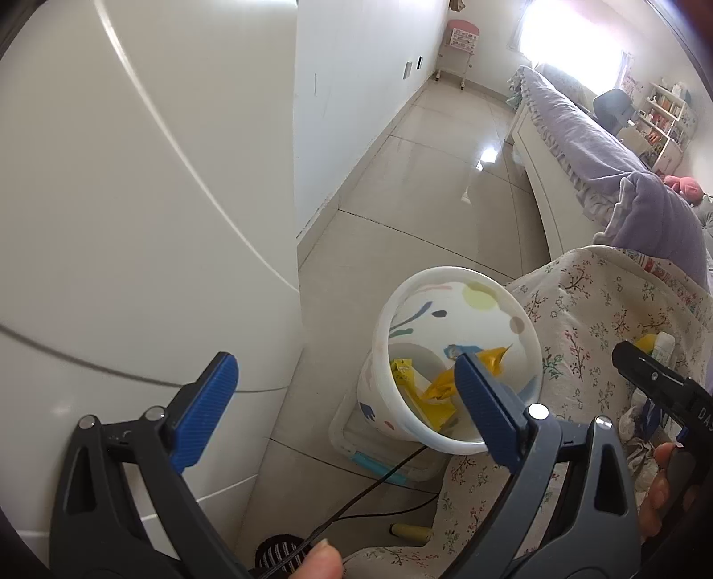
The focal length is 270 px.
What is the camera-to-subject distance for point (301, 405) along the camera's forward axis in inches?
18.21

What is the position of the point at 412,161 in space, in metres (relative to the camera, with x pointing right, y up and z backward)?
(0.261, 0.459, -0.972)

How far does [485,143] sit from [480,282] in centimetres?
137.5

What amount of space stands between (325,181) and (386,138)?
634 mm

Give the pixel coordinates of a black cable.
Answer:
(370,485)

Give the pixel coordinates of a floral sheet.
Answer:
(588,311)

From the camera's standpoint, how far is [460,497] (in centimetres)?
21.6

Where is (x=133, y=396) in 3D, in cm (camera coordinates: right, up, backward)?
(-9.0, -4.9, -8.3)

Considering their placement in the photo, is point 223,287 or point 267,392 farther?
point 267,392

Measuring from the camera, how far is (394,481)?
0.30 metres

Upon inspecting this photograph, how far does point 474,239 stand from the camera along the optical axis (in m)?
0.77

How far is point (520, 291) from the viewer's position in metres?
0.36

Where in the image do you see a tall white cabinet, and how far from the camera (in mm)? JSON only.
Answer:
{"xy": [134, 222], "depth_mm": 71}

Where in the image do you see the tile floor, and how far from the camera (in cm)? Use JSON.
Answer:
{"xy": [424, 187], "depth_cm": 88.2}

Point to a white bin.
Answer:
(383,414)

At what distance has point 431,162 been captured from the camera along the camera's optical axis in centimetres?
99.2

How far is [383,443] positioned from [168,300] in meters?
0.34

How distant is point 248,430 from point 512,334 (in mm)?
327

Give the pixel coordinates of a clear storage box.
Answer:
(356, 445)

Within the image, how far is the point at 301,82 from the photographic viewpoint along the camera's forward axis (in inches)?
12.56

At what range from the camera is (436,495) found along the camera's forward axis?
14.73 inches

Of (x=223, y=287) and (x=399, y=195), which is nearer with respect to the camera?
(x=223, y=287)

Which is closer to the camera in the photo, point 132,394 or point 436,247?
point 132,394
